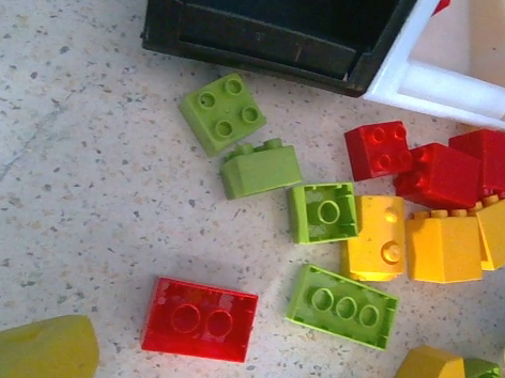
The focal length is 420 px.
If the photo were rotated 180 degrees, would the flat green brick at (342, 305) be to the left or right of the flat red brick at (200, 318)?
Left
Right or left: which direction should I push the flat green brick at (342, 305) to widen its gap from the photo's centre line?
Right
